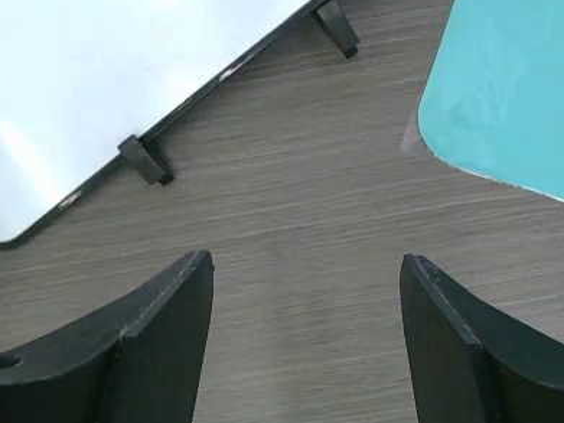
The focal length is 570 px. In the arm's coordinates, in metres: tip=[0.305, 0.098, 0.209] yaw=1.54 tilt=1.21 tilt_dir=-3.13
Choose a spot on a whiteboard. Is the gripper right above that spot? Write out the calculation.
Whiteboard: at (46, 0)
Going straight down, the gripper lands at: (342, 341)
Error right in the picture ≈ -0.162 m
Error up in the picture ≈ 0.179 m
Picture right, in the arm's axes = (cos(yaw), sin(yaw)) = (cos(1.54), sin(1.54)) = (0.031, 1.000)
Picture up, in the arm's axes = (-sin(yaw), cos(yaw)) = (-1.000, 0.031)
Move = error right × picture right + error up × picture up = -0.162 × (0.031, 1.000) + 0.179 × (-1.000, 0.031) = (-0.184, -0.156) m
Goal = tip + move = (0.305, 0.098) + (-0.184, -0.156) = (0.121, -0.058) m
Distance to move = √((-0.184)² + (-0.156)²) = 0.241 m
Lined up (within 0.02 m)? 0.241 ≥ 0.02, so no
